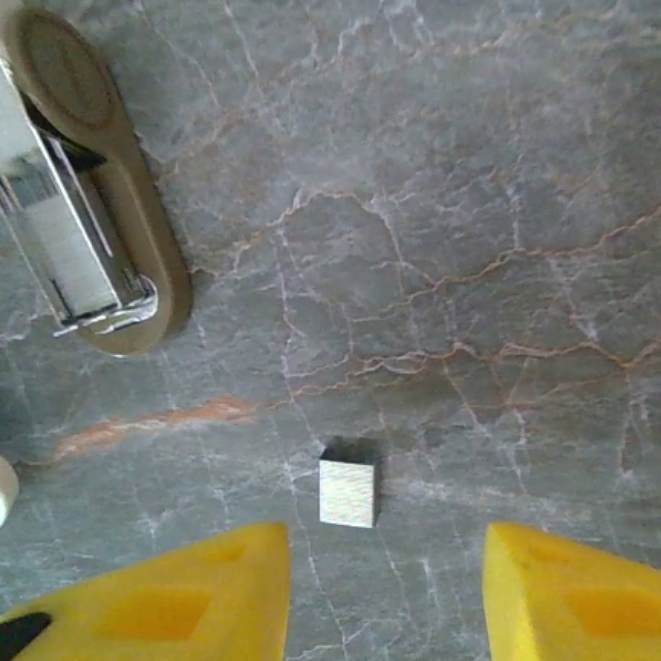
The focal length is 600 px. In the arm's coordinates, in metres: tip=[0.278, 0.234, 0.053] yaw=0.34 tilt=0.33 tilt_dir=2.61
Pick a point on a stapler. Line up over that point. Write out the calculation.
Stapler: pixel (14, 107)
Spot straight below the gripper: (424, 455)
Offset right in the image ≈ -0.071 m
Offset up in the image ≈ 0.070 m
Image right, in the arm's axes = (cos(yaw), sin(yaw)) = (cos(0.34), sin(0.34)) = (0.943, 0.333)
Image up, in the arm's axes = (-sin(yaw), cos(yaw)) = (-0.333, 0.943)
Move = offset right × image right + offset up × image up = -0.071 × (0.943, 0.333) + 0.070 × (-0.333, 0.943) = (-0.090, 0.042) m
Target = tip + move = (0.278, 0.234) + (-0.090, 0.042) = (0.188, 0.276) m
Length of the move = √((-0.090)² + 0.042²) = 0.099 m
Lined up already (within 0.02 m)? 0.099 ≥ 0.02, so no
